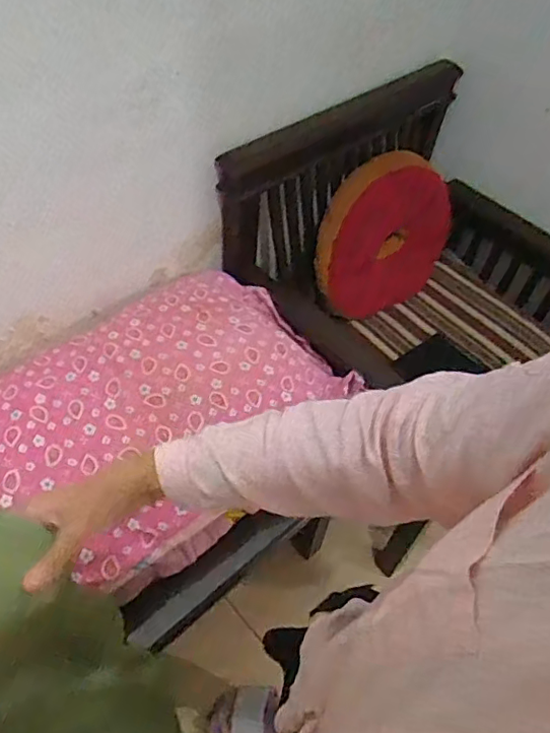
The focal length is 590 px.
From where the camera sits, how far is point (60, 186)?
3.010ft

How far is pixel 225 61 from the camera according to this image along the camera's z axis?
96.8 centimetres

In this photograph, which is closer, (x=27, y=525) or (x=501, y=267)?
(x=27, y=525)

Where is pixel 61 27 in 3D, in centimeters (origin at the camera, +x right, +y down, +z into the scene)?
(-27.6, -43.7, 75.5)

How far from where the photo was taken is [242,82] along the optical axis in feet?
3.448

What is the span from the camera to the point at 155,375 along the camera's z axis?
934 millimetres

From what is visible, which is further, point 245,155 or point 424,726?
point 245,155

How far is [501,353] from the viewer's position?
1.326m

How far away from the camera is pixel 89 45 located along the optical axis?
0.795 meters

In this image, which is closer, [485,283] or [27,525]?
[27,525]

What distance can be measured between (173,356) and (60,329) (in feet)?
0.809

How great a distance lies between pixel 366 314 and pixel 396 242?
178mm

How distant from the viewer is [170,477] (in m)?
0.465

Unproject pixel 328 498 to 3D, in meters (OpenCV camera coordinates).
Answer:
(0.043, 0.107, 0.474)

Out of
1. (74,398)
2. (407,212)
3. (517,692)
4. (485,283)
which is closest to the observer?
(517,692)

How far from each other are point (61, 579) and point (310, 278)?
101.1cm

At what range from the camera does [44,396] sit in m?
0.908

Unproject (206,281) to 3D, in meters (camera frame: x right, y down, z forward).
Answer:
(-0.130, -0.161, 1.113)

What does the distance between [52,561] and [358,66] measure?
1002 mm

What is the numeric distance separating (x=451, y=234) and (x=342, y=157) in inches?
13.83

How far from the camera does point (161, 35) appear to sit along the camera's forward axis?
85.7cm

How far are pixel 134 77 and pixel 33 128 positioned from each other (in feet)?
0.551

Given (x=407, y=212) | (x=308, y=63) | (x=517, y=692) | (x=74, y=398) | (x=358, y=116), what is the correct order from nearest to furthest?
(x=517, y=692), (x=74, y=398), (x=308, y=63), (x=358, y=116), (x=407, y=212)
